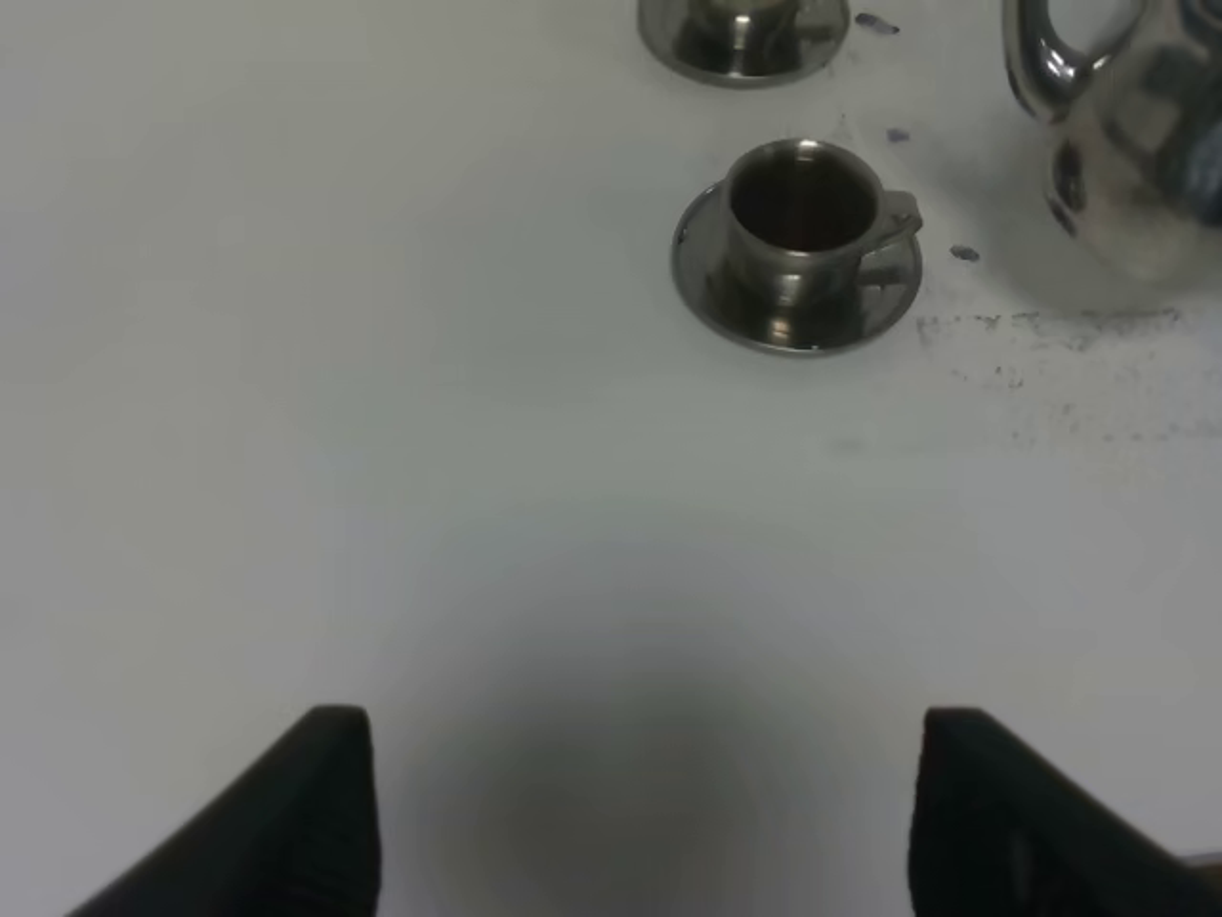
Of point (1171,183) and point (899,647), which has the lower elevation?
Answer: Point (899,647)
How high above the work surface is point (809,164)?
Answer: Approx. 4.2 cm
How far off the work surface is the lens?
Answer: Approx. 34.8 cm
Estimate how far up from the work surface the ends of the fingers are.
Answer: Approx. 22.7 cm
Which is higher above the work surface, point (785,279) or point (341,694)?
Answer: Point (785,279)
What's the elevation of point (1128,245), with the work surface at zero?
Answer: Approx. 6.5 cm
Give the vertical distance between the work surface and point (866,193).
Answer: Approx. 4.5 cm
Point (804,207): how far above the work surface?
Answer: Approx. 2.9 cm
